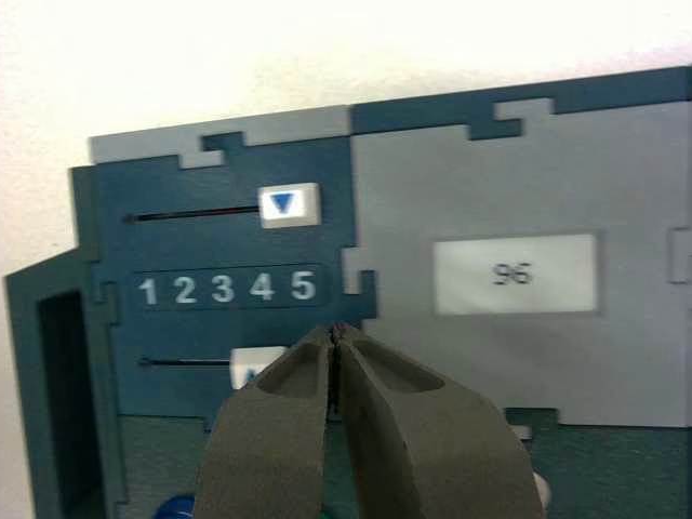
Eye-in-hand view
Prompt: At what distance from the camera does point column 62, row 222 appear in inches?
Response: 10.3 inches

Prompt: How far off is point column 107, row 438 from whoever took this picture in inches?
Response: 7.0 inches

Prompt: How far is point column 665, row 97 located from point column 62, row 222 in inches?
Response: 11.4 inches

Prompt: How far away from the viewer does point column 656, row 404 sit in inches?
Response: 6.0 inches

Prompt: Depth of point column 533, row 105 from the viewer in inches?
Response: 5.8 inches

